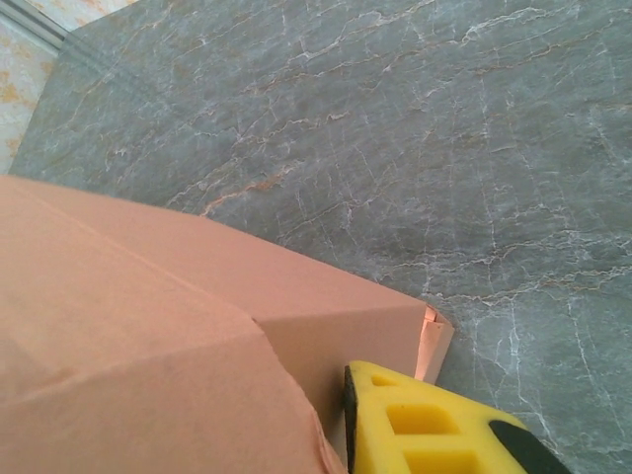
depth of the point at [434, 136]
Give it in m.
The point at [434, 136] sits about 0.214 m away.
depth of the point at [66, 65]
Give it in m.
The point at [66, 65] sits about 0.561 m away.
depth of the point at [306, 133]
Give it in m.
The point at [306, 133] sits about 0.265 m away.
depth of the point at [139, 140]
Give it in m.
The point at [139, 140] sits about 0.383 m away.
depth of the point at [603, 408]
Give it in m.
The point at [603, 408] sits about 0.144 m away.
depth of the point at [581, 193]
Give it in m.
The point at [581, 193] sits about 0.168 m away.
